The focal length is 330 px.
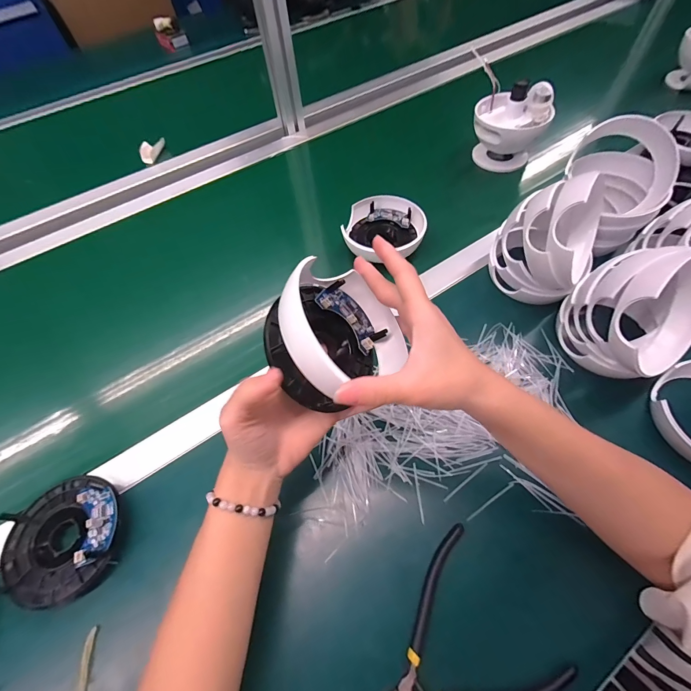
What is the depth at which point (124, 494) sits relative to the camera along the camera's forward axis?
326 mm

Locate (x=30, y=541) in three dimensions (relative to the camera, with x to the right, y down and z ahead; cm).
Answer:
(-28.7, 17.9, 30.3)

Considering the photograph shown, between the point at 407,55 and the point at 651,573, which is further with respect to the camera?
the point at 407,55

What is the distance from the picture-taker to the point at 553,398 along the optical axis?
35.8 centimetres

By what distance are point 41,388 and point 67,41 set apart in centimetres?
192.1

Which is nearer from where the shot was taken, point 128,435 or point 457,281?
point 457,281

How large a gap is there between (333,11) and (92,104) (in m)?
0.87

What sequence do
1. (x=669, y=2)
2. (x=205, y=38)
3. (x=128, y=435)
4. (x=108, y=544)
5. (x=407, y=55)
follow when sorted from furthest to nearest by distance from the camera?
(x=407, y=55) → (x=669, y=2) → (x=205, y=38) → (x=128, y=435) → (x=108, y=544)

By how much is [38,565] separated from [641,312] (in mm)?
674

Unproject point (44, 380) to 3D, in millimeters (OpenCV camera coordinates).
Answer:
(-1000, 115, 1106)

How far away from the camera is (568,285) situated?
1.199ft

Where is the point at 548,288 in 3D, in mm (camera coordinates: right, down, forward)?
(234, -66, 383)

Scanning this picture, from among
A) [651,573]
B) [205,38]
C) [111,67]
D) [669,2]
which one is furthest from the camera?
[111,67]

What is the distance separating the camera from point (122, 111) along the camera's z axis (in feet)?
3.90

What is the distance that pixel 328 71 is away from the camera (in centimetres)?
120.7

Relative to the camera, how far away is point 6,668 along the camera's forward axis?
272mm

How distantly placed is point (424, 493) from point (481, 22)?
6.733 ft

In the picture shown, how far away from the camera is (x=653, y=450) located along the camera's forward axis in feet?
1.15

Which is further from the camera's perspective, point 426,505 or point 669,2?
point 669,2

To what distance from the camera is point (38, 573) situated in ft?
0.95

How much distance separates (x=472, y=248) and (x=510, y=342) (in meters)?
0.14

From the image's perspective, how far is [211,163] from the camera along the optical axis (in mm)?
720

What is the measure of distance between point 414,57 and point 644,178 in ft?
5.27
